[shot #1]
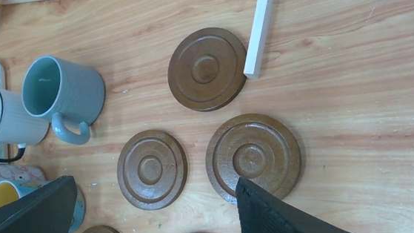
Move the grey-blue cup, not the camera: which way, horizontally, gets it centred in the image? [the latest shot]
right
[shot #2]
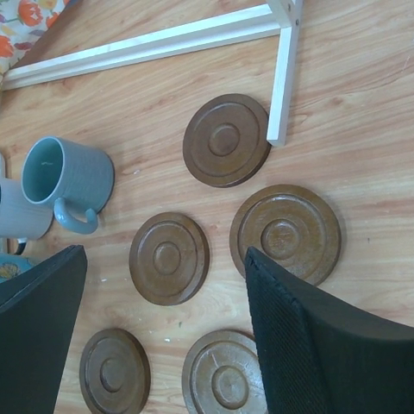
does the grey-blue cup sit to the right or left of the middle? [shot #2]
left
